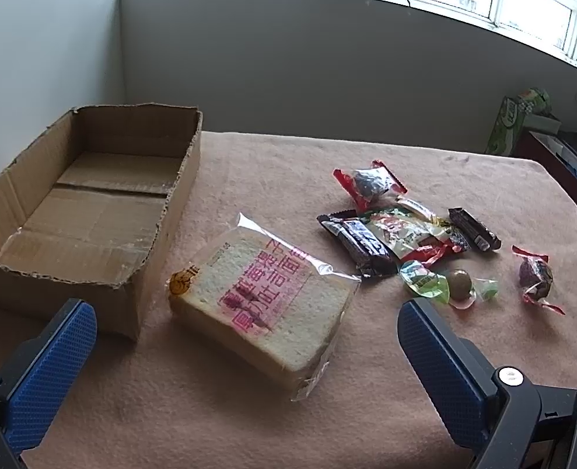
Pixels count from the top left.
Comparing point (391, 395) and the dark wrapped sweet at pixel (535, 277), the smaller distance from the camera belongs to point (391, 395).
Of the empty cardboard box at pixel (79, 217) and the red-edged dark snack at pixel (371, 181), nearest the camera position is the empty cardboard box.
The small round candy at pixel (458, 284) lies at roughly 291 millimeters from the camera.
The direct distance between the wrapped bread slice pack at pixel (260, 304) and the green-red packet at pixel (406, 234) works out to 176 millimeters.
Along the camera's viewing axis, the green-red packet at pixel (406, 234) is 336 millimeters out.
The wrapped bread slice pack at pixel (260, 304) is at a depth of 229 millimeters.
